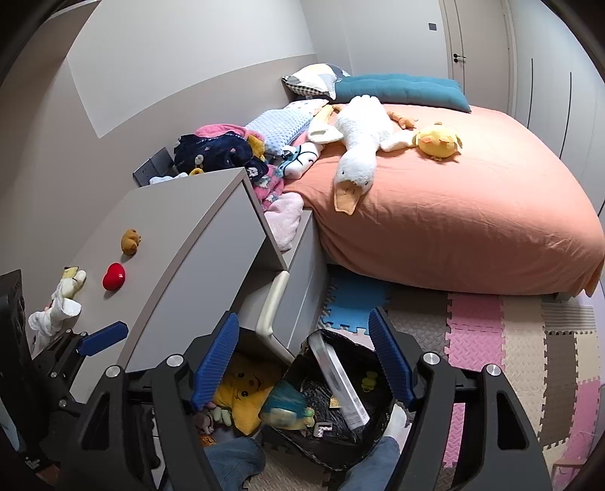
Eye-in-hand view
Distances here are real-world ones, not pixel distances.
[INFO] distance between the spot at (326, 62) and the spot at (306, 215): 246 cm
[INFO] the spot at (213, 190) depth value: 38 cm
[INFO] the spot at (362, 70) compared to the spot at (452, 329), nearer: The spot at (452, 329)
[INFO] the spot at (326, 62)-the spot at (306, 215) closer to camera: The spot at (306, 215)
